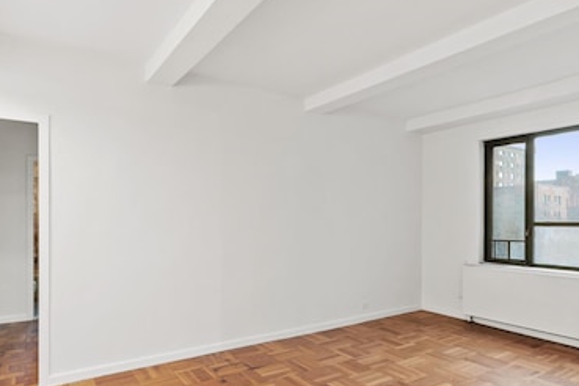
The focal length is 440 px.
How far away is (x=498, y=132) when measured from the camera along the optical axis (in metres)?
5.03

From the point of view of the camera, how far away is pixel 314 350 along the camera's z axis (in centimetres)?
404

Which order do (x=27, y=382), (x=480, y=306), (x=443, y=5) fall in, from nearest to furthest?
1. (x=443, y=5)
2. (x=27, y=382)
3. (x=480, y=306)

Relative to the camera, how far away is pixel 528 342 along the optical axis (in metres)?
4.28

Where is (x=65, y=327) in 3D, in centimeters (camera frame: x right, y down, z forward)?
(-174, 105, 333)

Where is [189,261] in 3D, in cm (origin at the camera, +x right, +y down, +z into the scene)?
(-91, 63, 394)

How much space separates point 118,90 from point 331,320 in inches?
125

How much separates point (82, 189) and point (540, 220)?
15.1 ft

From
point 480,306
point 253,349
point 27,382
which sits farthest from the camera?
point 480,306

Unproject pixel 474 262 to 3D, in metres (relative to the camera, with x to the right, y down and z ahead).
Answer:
(2.25, 0.86, 5.16)

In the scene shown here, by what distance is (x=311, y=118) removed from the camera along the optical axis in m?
4.88

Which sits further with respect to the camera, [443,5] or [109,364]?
[109,364]

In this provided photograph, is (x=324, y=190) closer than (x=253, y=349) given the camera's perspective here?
No

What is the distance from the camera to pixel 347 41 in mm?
3324

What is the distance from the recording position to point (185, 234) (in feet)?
12.9

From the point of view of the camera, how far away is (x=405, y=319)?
5.26 m

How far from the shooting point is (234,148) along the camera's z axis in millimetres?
4285

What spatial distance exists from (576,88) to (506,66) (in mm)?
784

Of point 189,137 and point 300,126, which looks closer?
point 189,137

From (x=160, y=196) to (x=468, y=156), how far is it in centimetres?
370

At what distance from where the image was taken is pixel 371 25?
10.1 ft

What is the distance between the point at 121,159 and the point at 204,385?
6.37 ft

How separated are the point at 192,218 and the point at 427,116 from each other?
3.17m
